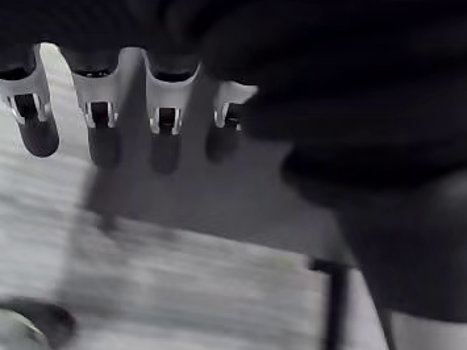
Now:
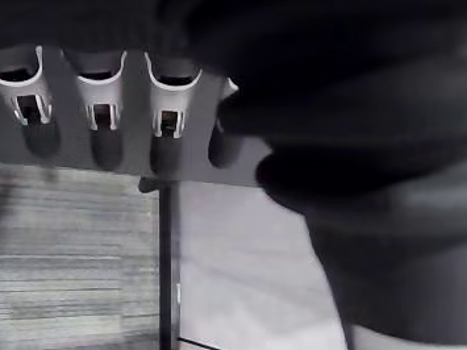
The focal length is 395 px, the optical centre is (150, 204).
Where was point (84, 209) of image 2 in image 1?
[252, 278]
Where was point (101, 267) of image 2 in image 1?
[263, 337]
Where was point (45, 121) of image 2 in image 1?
on the gripper
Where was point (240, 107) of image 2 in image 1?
on the gripper
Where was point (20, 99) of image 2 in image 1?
on the gripper
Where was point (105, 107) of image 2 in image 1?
on the gripper
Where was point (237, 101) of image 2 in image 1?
on the gripper
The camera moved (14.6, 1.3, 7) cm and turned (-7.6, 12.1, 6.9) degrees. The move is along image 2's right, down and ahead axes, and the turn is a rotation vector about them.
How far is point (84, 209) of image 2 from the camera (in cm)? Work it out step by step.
Match in image 1: (252, 278)
Lens distortion: small
Corrected for the turn = (252, 278) rotated by (7.6, -12.1, -6.9) degrees = (170, 216)
Parallax in x = 170 - 84 = 86 px
Pixels from centre = 170 - 150 = 20 px
Depth = (focal length * move right - pixels from centre * move ahead) / parallax = (395 * 14.6 - 20 * 7) / 86 = (5767 - 140) / 86 = 5627 / 86 = 65.4 cm
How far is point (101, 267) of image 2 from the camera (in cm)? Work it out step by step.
Match in image 1: (263, 337)
Lens distortion: small
Corrected for the turn = (263, 337) rotated by (7.6, -12.1, -6.9) degrees = (185, 268)
Parallax in x = 185 - 101 = 84 px
Pixels from centre = 185 - 150 = 35 px
Depth = (focal length * move right - pixels from centre * move ahead) / parallax = (395 * 14.6 - 35 * 7) / 84 = (5767 - 245) / 84 = 5522 / 84 = 65.7 cm
